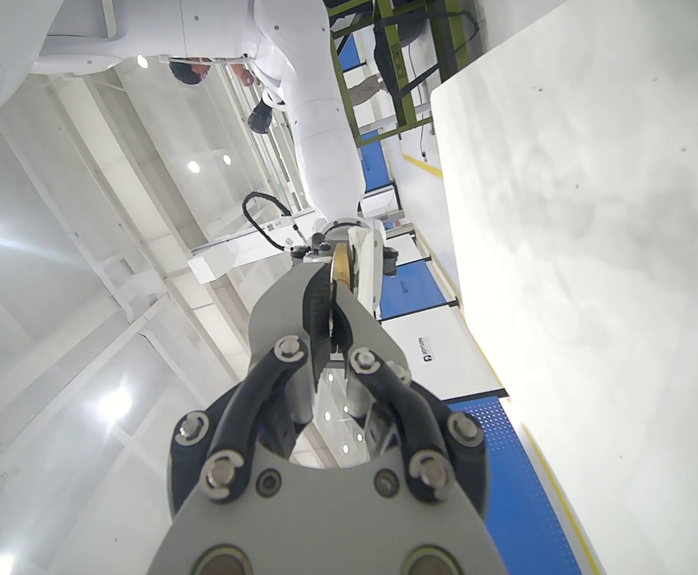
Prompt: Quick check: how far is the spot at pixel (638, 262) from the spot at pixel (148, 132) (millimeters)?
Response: 4913 mm

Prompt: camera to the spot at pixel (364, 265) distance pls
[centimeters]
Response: The spot at pixel (364, 265) sits about 17 cm away.

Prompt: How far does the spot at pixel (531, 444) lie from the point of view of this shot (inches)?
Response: Roughly 82 in from the viewpoint.

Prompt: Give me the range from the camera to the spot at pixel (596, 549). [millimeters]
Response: Roughly 331 mm.

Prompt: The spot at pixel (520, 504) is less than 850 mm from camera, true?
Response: no

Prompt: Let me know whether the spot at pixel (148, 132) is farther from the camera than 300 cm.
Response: yes

